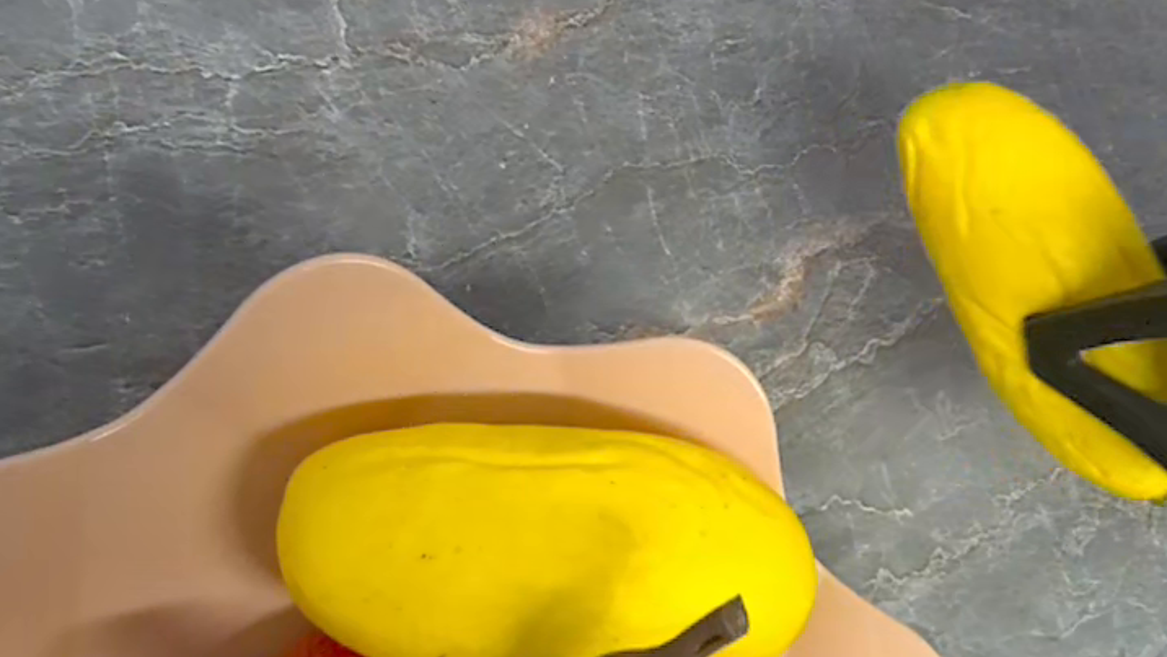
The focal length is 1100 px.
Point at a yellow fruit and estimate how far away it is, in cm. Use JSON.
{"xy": [491, 558], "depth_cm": 23.0}
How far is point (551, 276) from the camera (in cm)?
33.7
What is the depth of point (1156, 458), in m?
0.27
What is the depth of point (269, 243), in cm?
30.5
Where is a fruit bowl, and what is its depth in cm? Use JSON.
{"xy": [46, 599], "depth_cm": 22.9}
